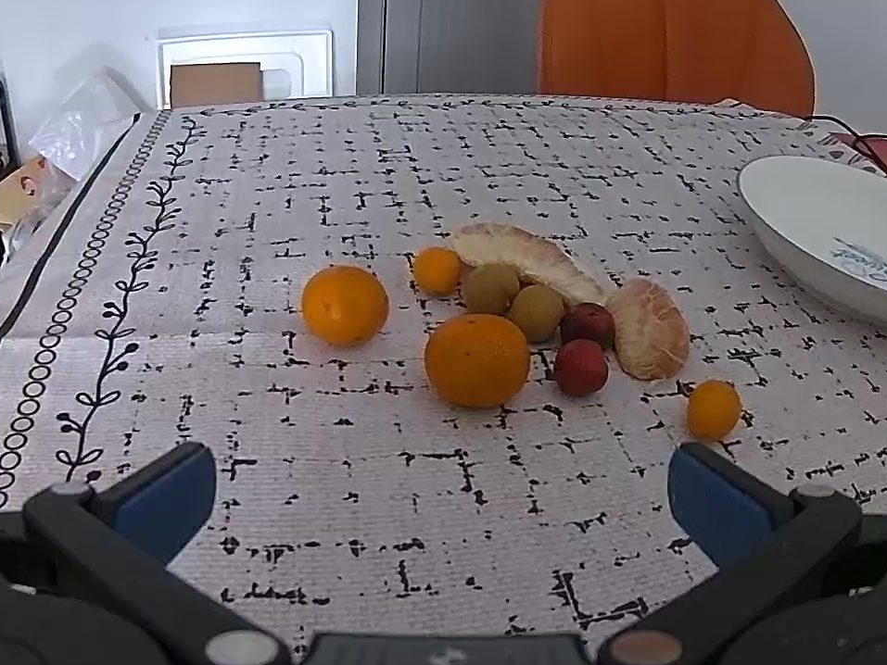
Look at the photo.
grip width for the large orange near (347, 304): 0.04 m
